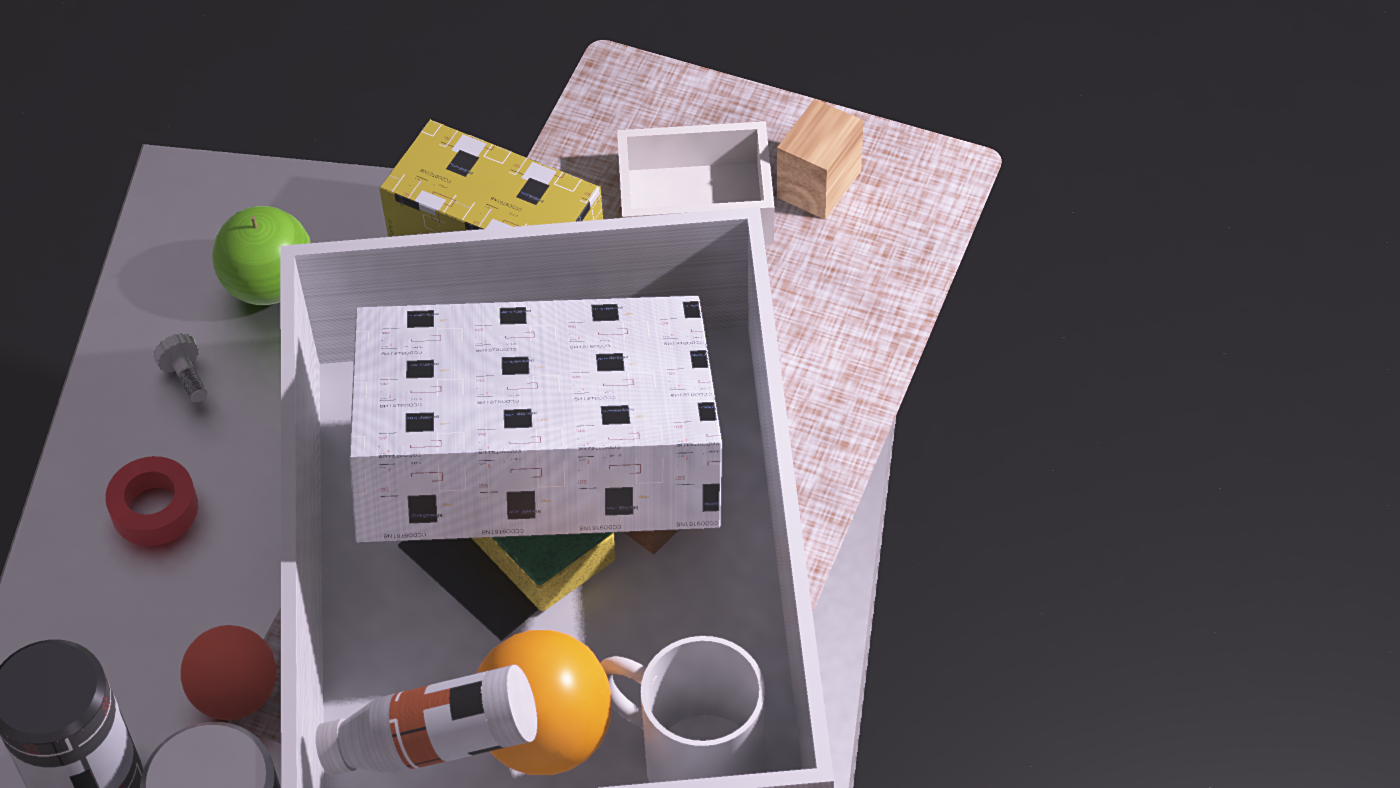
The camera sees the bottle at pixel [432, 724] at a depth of 1.48 metres.
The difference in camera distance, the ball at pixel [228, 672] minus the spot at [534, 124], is -1.23 metres.
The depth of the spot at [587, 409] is 1.56 metres.
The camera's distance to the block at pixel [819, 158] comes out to 1.81 metres.
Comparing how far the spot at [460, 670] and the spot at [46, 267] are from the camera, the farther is the spot at [46, 267].
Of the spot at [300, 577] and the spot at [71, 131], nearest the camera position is the spot at [300, 577].
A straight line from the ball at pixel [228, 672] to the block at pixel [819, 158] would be 0.52 metres long.
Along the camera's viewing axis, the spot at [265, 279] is 1.77 metres out.
